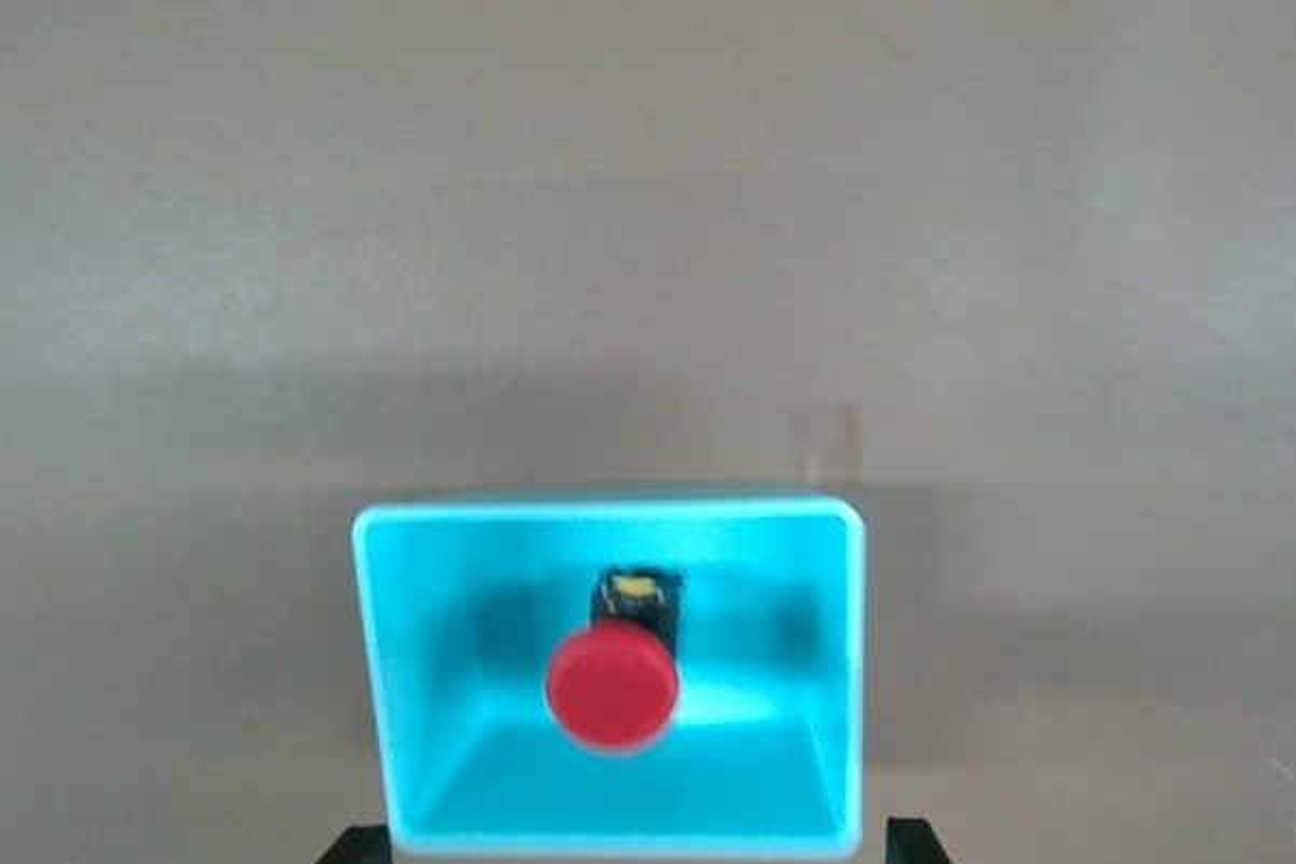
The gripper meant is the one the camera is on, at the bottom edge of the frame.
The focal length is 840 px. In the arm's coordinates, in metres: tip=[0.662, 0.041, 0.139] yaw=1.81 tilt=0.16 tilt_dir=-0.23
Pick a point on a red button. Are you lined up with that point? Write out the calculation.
Red button: at (611, 688)
Where the gripper would land: (678, 687)
Offset right in the picture ≈ -0.019 m
Offset up in the picture ≈ 0.001 m
Picture right, in the arm's axes = (cos(yaw), sin(yaw)) = (cos(1.81), sin(1.81)) = (-0.237, 0.972)
Picture up, in the arm's axes = (-sin(yaw), cos(yaw)) = (-0.972, -0.237)
Move = offset right * picture right + offset up * picture up = -0.019 * (-0.237, 0.972) + 0.001 * (-0.972, -0.237) = (0.004, -0.019) m
Goal = tip + move = (0.662, 0.041) + (0.004, -0.019) = (0.666, 0.022) m
Distance to move = sqrt(0.004^2 + (-0.019)^2) = 0.019 m
Lined up (within 0.02 m)? 0.019 < 0.02, so yes
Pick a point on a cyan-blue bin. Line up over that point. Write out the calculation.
Cyan-blue bin: at (389, 645)
Where the gripper would land: (678, 687)
Offset right in the picture ≈ -0.087 m
Offset up in the picture ≈ 0.009 m
Picture right, in the arm's axes = (cos(yaw), sin(yaw)) = (cos(1.81), sin(1.81)) = (-0.237, 0.972)
Picture up, in the arm's axes = (-sin(yaw), cos(yaw)) = (-0.972, -0.237)
Move = offset right * picture right + offset up * picture up = -0.087 * (-0.237, 0.972) + 0.009 * (-0.972, -0.237) = (0.012, -0.087) m
Goal = tip + move = (0.662, 0.041) + (0.012, -0.087) = (0.674, -0.046) m
Distance to move = sqrt(0.012^2 + (-0.087)^2) = 0.088 m
Lined up before moving (within 0.02 m)? 0.088 >= 0.02, so no
